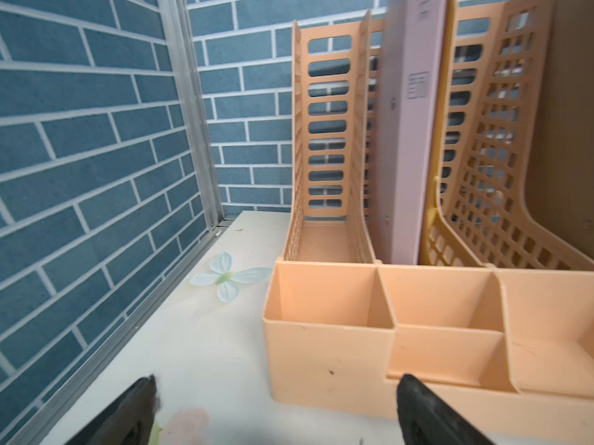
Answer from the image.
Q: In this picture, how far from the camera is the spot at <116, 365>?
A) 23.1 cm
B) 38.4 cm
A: A
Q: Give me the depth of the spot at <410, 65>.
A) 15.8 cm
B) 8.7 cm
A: A
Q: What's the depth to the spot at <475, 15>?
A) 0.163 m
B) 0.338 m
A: B
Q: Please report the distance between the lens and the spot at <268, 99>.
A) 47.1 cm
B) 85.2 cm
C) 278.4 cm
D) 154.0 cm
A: A
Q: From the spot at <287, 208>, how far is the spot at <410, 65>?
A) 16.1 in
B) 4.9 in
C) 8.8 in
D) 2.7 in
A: A
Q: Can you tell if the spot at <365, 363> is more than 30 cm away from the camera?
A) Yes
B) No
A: B
